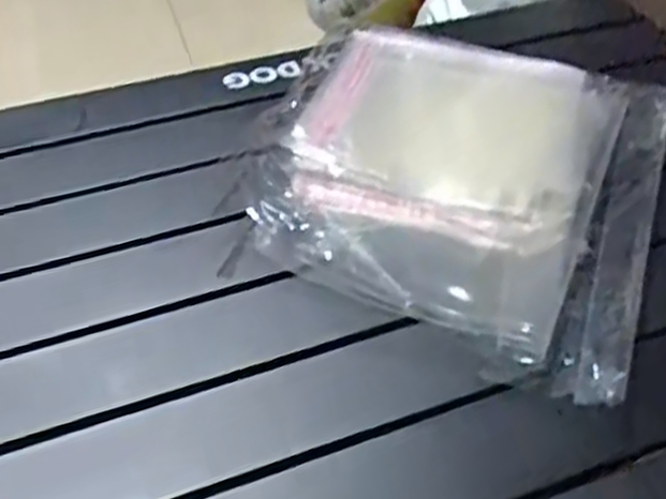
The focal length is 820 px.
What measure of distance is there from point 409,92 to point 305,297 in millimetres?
201

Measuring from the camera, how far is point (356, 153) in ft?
1.750

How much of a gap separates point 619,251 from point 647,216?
3.8cm

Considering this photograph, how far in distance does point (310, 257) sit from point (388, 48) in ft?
0.723

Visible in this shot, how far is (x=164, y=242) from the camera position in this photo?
49.5 cm

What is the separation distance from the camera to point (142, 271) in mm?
477

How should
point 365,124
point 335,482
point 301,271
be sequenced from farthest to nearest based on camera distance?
point 365,124 > point 301,271 > point 335,482

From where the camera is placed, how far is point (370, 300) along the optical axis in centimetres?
45.0

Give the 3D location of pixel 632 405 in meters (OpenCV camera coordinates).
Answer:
(0.151, 0.079, 0.416)

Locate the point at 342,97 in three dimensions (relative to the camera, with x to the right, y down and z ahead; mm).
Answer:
(7, -106, 570)

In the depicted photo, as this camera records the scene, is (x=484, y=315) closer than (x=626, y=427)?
No

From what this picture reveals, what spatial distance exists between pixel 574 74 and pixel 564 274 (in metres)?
0.209

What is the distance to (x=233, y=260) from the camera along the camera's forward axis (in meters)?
0.479

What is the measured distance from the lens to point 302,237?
482mm

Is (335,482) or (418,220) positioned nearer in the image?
(335,482)

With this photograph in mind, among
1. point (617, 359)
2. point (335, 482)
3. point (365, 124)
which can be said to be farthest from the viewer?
point (365, 124)

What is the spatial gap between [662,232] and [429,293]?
0.505 ft

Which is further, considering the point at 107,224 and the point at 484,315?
the point at 107,224

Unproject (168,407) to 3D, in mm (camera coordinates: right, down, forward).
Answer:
(-83, 80, 413)

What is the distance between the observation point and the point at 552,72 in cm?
61.7

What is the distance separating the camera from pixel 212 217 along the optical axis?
50.8cm

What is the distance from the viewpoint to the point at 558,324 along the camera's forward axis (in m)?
0.443
